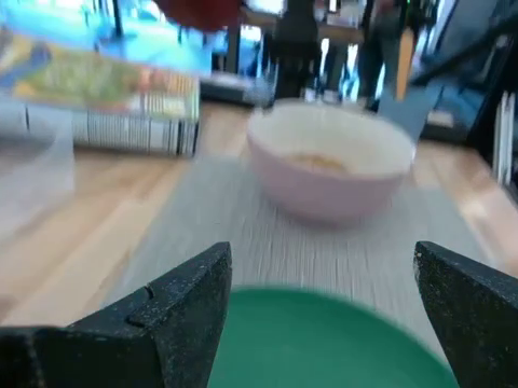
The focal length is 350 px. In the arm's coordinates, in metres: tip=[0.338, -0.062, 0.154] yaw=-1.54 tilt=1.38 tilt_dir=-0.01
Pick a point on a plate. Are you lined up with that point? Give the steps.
Plate: pixel (302, 340)
Going straight down, the gripper lands: below the picture
Gap right in the picture ≈ 0.022 m
Gap up in the picture ≈ 0.078 m
Picture right, in the arm's axes = (cos(yaw), sin(yaw)) = (cos(-1.54), sin(-1.54)) = (0.031, -1.000)
Picture up, in the arm's axes = (-sin(yaw), cos(yaw)) = (1.000, 0.031)
Move = gap right × picture right + gap up × picture up = 0.022 × (0.031, -1.000) + 0.078 × (1.000, 0.031) = (0.079, -0.020) m
Goal = tip + move = (0.338, -0.062) + (0.079, -0.020) = (0.417, -0.082) m
Length of the move = √(0.079² + (-0.020)²) = 0.081 m
Lined up (within 0.02 m)? 0.081 ≥ 0.02, so no
